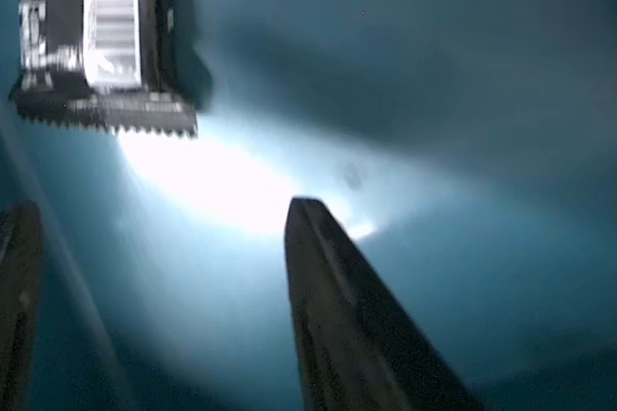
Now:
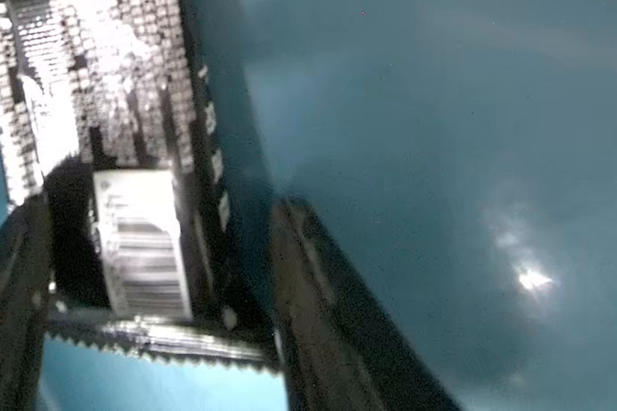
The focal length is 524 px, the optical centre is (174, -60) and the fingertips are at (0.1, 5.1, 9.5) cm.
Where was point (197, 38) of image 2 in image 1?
out of view
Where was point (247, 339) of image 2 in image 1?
[177, 103]
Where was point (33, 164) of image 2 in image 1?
out of view
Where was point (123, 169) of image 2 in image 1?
out of view
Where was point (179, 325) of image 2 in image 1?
[130, 93]
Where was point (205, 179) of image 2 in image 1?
out of view
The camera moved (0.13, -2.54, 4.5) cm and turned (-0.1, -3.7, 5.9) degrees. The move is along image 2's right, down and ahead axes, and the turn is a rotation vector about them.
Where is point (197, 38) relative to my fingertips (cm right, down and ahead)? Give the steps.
In image 1: out of view, so can't triangulate
Estimated depth ≈ 9.5 cm
Right of the camera = (x - centre x) · depth / focal length = (197 - 174) · 9.5 / 524 = 0.4 cm
Down from the camera = (y - centre y) · depth / focal length = (38 - (-60)) · 9.5 / 524 = 1.8 cm
From the fingertips = (right, down, depth) - fingertips = (0.4, 1.8, 9.5) - (0.1, 5.1, 9.5) = (0.3, -3.3, 0.0) cm
Is that point where the fingertips would close? no
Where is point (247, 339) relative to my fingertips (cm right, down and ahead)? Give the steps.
In image 1: (177, 103)
Lens distortion: small
Without the rotation = (177, 103) rotated by (0.1, 3.7, -5.9) degrees = (228, 100)
Disparity in y = 100 - 339 = -239 px
Pixels from centre = 100 - (-60) = 160 px
Depth = (focal length · move down - pixels from centre · move ahead) / disparity = (524 · (-2.54) - 160 · 4.5) / (-239) = (-1330.96 - 720) / (-239) = -2050.96 / (-239) = 8.6 cm
Right of the camera ≈ 1.2 cm
Down from the camera ≈ 6.1 cm
From the fingertips = (right, down, depth) - fingertips = (1.2, 6.1, 8.6) - (0.1, 5.1, 9.5) = (1.1, 1.0, -0.9) cm
Is that point where the fingertips would close? yes
